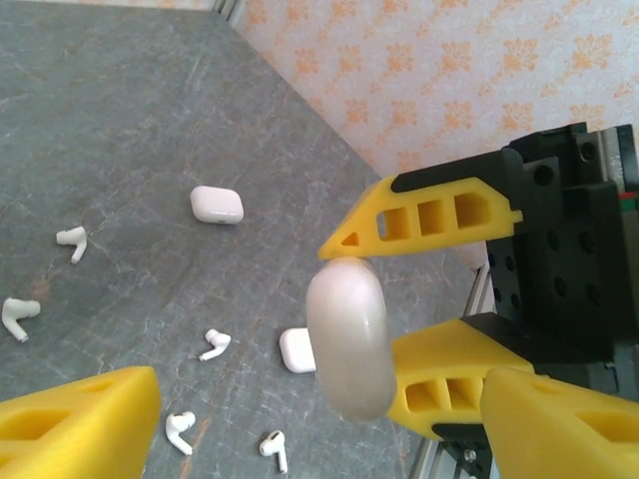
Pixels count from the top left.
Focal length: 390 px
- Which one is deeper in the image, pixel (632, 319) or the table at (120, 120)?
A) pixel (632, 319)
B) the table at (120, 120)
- B) the table at (120, 120)
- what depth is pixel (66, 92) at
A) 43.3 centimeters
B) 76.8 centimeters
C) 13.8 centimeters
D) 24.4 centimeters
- A) 43.3 centimeters
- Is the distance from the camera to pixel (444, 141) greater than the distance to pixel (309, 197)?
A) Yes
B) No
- A) Yes
